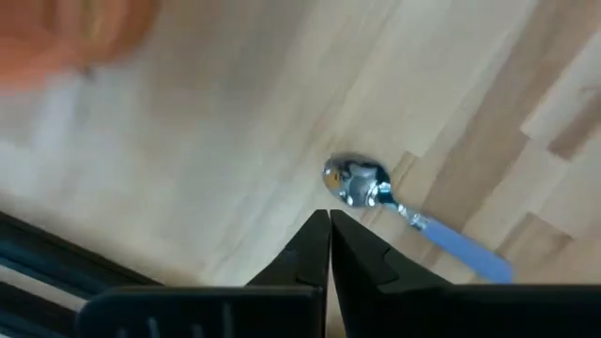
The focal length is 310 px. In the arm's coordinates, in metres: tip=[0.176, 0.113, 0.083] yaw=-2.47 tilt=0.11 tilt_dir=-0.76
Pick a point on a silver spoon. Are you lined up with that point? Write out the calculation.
Silver spoon: at (355, 176)
Spot straight below the gripper: (320, 167)
Gap right in the picture ≈ 0.022 m
Gap up in the picture ≈ -0.005 m
Picture right, in the arm's axes = (cos(yaw), sin(yaw)) = (cos(-2.47), sin(-2.47)) = (-0.783, -0.622)
Picture up, in the arm's axes = (-sin(yaw), cos(yaw)) = (0.622, -0.783)
Move = gap right × picture right + gap up × picture up = 0.022 × (-0.783, -0.622) + (-0.005) × (0.622, -0.783) = (-0.020, -0.010) m
New position = tip + move = (0.176, 0.113) + (-0.020, -0.010) = (0.156, 0.103) m
Length of the move = √((-0.020)² + (-0.010)²) = 0.022 m
Lined up (within 0.02 m)? 0.022 ≥ 0.02, so no
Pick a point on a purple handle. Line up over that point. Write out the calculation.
Purple handle: at (479, 258)
Spot straight below the gripper: (320, 167)
Gap right in the picture ≈ 0.115 m
Gap up in the picture ≈ -0.069 m
Picture right, in the arm's axes = (cos(yaw), sin(yaw)) = (cos(-2.47), sin(-2.47)) = (-0.783, -0.622)
Picture up, in the arm's axes = (-sin(yaw), cos(yaw)) = (0.622, -0.783)
Move = gap right × picture right + gap up × picture up = 0.115 × (-0.783, -0.622) + (-0.069) × (0.622, -0.783) = (-0.133, -0.018) m
New position = tip + move = (0.176, 0.113) + (-0.133, -0.018) = (0.043, 0.095) m
Length of the move = √((-0.133)² + (-0.018)²) = 0.134 m
Lined up already (within 0.02 m)? 0.134 ≥ 0.02, so no
